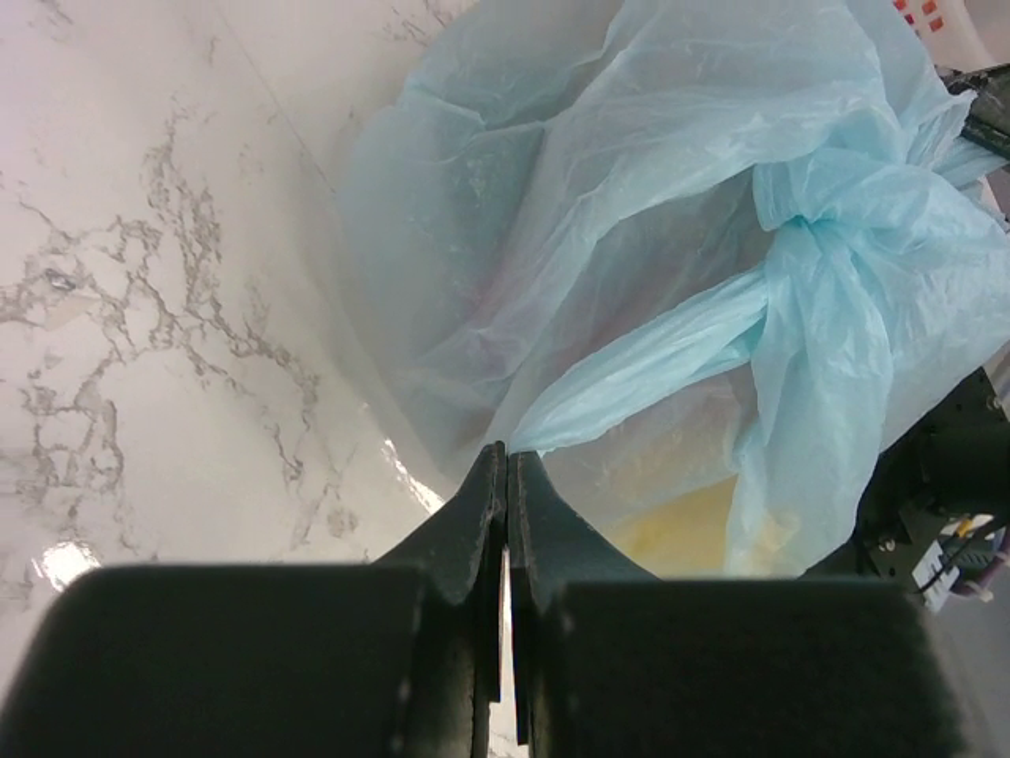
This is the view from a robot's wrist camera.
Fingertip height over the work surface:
14 cm.
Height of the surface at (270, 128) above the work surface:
0 cm.
